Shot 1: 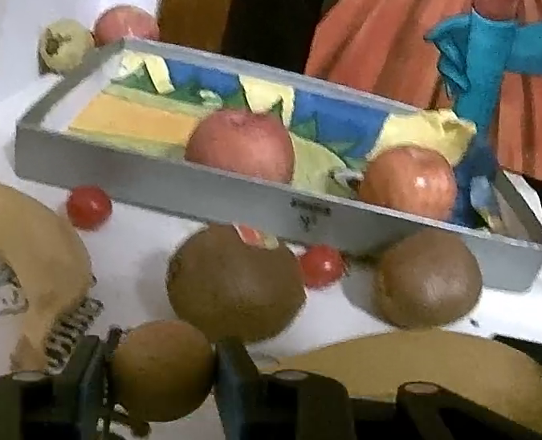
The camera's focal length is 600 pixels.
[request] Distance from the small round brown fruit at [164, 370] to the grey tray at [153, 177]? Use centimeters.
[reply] 22.4 cm
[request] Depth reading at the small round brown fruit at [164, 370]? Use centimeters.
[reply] 13.4 cm
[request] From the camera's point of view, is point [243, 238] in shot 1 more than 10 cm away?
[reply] Yes
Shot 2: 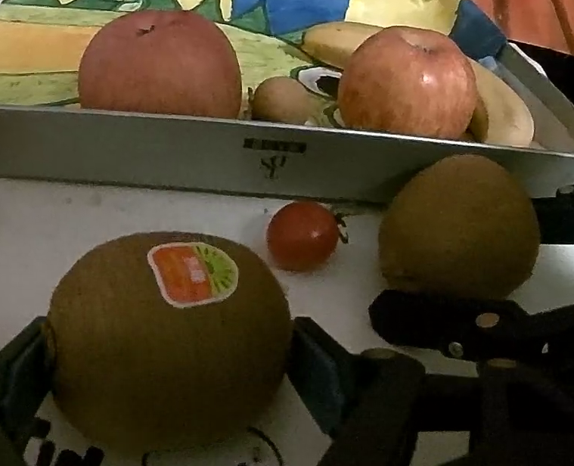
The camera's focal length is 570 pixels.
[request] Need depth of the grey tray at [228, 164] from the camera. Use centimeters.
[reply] 21.5 cm
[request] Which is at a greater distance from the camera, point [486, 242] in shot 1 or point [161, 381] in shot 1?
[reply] Point [486, 242] in shot 1
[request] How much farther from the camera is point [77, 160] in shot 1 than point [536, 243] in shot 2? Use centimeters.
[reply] 14.4 cm
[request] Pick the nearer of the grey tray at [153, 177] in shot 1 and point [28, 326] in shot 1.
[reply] Point [28, 326] in shot 1
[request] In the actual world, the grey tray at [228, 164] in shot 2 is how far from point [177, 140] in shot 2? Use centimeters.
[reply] 2.3 cm
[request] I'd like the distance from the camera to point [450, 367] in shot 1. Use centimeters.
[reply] 21.2 cm
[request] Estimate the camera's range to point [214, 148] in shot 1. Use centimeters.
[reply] 35.1 cm
